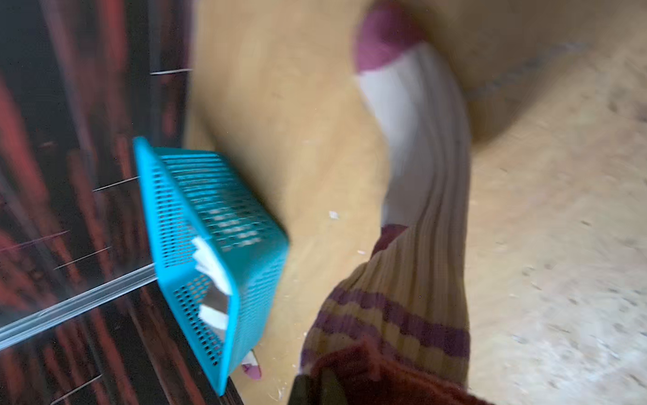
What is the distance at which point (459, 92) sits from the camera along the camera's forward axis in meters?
0.177

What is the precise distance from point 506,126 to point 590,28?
4.9 centimetres

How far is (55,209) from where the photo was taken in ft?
1.799

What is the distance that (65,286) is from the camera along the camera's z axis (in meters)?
0.747

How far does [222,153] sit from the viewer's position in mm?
430

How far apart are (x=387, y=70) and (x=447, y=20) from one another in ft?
0.144

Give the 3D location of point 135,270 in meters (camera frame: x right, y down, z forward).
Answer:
(-0.587, 0.197, 0.915)

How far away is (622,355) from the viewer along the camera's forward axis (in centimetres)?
17.6

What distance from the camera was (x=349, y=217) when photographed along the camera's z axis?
29.1 centimetres

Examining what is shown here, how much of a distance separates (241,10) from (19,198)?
0.487 m

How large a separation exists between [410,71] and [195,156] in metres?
0.315

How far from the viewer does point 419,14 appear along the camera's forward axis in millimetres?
196

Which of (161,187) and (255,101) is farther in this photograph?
(161,187)

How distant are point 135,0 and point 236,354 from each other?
1.525ft

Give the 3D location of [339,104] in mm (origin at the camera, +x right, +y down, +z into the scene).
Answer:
(13, -74, 260)

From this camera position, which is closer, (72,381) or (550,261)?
(550,261)

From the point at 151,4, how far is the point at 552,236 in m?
0.496

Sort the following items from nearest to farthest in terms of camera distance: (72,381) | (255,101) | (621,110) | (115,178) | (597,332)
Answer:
(621,110), (597,332), (255,101), (115,178), (72,381)

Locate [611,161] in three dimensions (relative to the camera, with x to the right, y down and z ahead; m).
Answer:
(0.135, -0.018, 0.156)

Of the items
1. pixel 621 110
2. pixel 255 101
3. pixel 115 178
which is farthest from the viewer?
pixel 115 178

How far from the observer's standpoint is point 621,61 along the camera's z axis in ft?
0.476

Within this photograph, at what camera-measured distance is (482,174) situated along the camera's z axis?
0.198m

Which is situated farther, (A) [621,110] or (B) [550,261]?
(B) [550,261]
